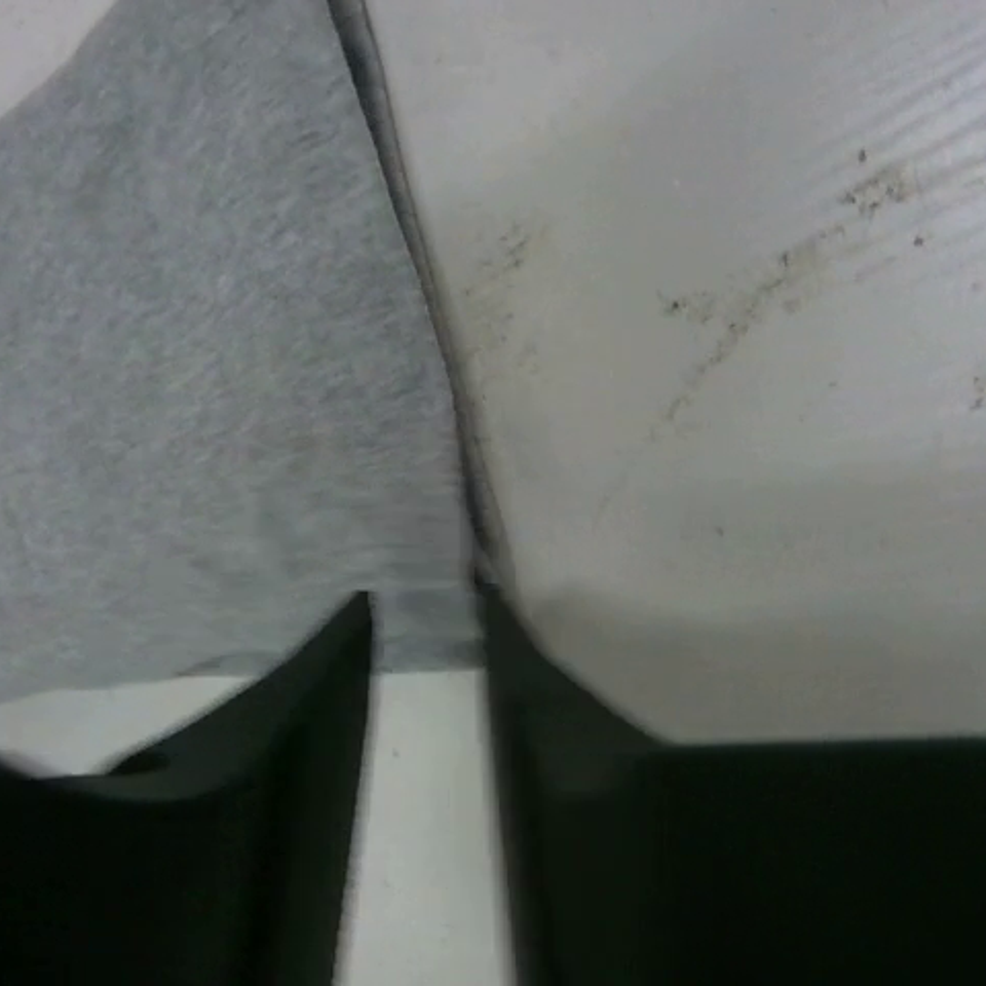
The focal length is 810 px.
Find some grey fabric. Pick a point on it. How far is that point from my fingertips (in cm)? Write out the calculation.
Where the fingertips would meet: at (426, 605), depth ≈ 14.9 cm
Grey fabric: at (124, 415), depth ≈ 25.4 cm
Forward = object depth − fingertip depth = 25.4 − 14.9 = 10.5 cm
Right of the fingertips ≈ -9.9 cm
Down from the fingertips ≈ -4.6 cm
Total distance = √(forward² + right² + down²) = √(10.5² + (-9.9)² + (-4.6)²) = 15.1 cm
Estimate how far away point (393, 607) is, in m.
0.200
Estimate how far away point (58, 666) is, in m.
0.310
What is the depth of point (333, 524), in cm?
20.7
